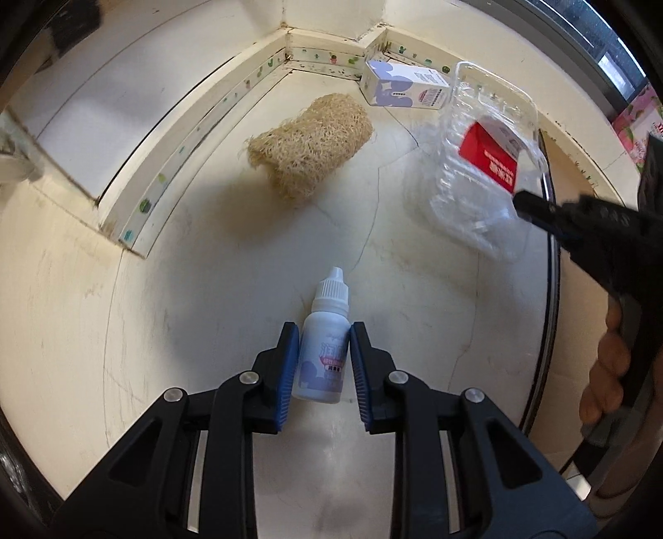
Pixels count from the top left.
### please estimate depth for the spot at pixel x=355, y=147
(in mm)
About 149 mm.

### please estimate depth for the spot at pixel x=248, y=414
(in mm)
About 67 mm.

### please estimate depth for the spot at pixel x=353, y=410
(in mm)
About 130 mm.

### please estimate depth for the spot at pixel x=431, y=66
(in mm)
About 240 mm.

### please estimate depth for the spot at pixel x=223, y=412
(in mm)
About 63 mm.

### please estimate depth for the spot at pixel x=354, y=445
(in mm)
About 123 mm.

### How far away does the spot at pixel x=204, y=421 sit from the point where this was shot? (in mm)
About 67 mm.

